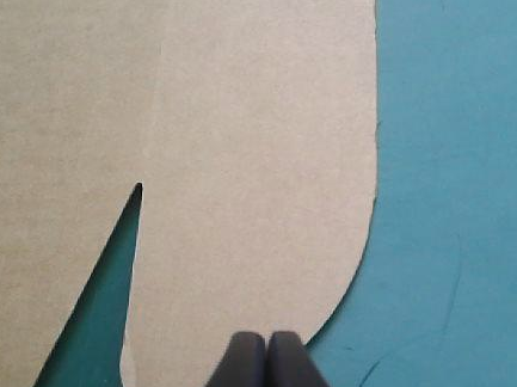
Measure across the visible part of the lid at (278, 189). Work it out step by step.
Real size ≈ 9.6 cm
Opposite edges: (146, 174), (372, 200)
Size in the image = sqrt((372 - 146)^2 + (200 - 174)^2) = 227 px
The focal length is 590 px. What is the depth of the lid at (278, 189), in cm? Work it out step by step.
Distance = focal length * real size / size in the image = 590 * 9.6 / 227 = 25.0 cm
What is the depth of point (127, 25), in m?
0.28
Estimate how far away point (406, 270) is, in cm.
22.4
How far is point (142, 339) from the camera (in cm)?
22.5
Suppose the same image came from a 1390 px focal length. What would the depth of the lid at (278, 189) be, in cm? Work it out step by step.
Distance = focal length * real size / size in the image = 1390 * 9.6 / 227 = 58.8 cm
